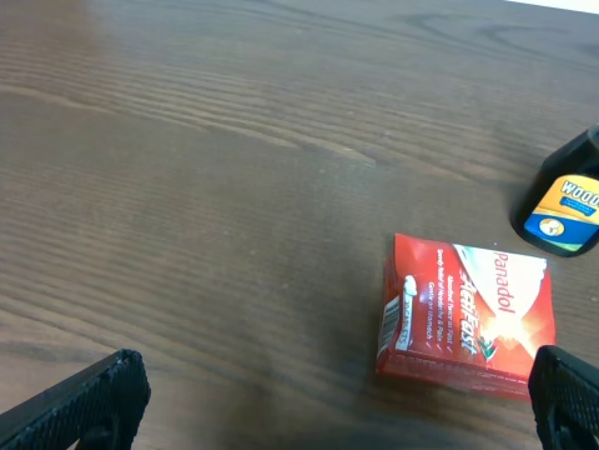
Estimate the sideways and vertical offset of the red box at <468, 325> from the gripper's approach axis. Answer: right by 68 mm; down by 56 mm
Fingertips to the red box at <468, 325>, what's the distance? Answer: 121 mm
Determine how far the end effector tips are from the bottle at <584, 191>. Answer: 197 mm
